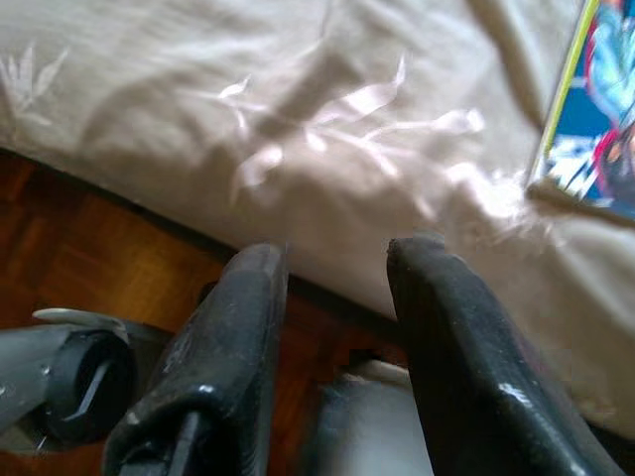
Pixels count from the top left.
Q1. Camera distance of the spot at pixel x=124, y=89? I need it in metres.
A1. 0.274

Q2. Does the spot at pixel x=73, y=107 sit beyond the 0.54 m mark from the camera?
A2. No.

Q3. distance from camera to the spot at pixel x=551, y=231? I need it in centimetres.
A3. 23.8

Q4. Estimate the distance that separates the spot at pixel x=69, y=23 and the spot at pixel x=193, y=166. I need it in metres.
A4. 0.139

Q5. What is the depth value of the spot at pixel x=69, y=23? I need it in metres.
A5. 0.282

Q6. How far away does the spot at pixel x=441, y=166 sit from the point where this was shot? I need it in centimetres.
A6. 24.7

